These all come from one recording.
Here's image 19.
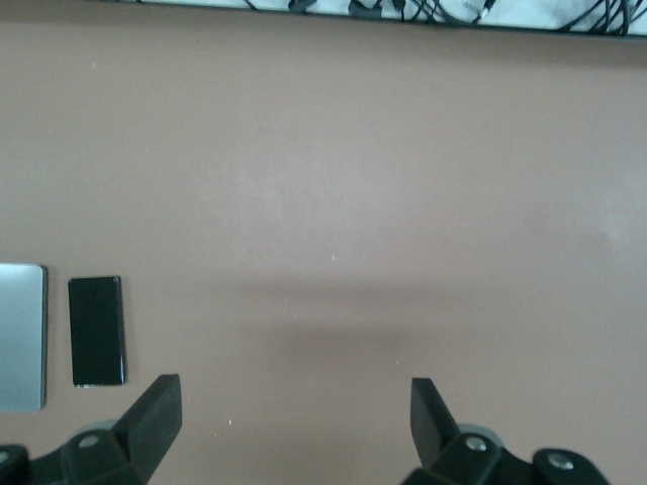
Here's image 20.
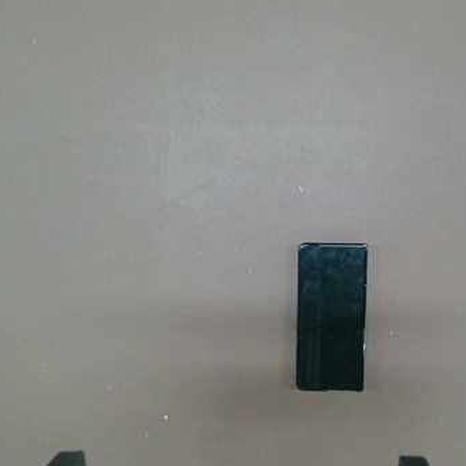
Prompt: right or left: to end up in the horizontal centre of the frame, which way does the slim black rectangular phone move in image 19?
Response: right

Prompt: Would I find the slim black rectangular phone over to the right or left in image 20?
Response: right

